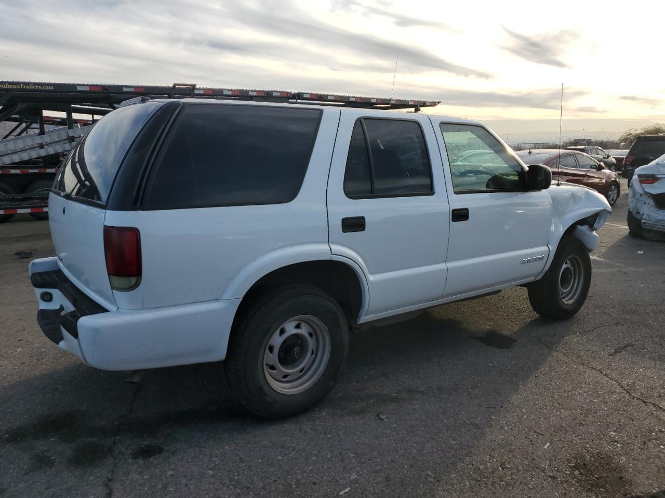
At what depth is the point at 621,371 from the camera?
3.93 metres

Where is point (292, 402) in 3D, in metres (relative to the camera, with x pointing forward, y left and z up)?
(3.16, 0.24, -0.91)

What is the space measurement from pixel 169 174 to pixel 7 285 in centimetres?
460

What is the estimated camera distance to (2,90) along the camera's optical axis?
9195 millimetres

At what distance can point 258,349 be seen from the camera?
294 centimetres

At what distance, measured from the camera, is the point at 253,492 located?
2521 mm

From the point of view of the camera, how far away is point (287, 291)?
3.04 meters

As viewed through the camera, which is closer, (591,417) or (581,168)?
(591,417)

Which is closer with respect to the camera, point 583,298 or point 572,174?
point 583,298

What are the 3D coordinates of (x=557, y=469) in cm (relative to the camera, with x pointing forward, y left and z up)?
(275, -116, -114)

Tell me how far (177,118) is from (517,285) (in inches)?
122

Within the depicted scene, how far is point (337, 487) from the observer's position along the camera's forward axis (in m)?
2.58

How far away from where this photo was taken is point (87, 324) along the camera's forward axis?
2.59 m

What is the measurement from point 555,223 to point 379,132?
6.66 ft

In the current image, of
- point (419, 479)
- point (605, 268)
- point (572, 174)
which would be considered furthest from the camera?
point (572, 174)

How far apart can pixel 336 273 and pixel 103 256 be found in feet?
4.65

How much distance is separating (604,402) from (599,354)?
88cm

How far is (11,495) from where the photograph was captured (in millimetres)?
2477

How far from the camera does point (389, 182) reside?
11.5ft

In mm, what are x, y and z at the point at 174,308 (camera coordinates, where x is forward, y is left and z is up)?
(2699, 797, -303)

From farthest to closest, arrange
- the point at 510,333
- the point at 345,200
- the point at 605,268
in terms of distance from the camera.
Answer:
1. the point at 605,268
2. the point at 510,333
3. the point at 345,200

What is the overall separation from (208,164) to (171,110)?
341 millimetres

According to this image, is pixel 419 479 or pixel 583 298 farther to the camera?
pixel 583 298
